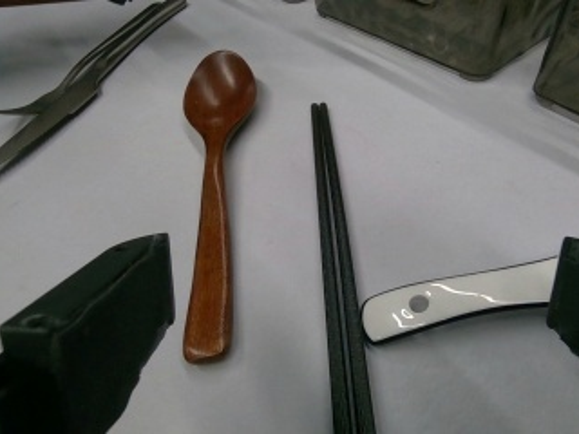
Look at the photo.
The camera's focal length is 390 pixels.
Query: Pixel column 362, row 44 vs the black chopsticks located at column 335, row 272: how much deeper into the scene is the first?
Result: about 10.7 centimeters
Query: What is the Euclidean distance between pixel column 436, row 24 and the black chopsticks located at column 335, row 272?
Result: about 15.3 centimeters
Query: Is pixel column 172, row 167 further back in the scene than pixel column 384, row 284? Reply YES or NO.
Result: YES
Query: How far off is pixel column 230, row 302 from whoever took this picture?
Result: about 14.7 centimeters
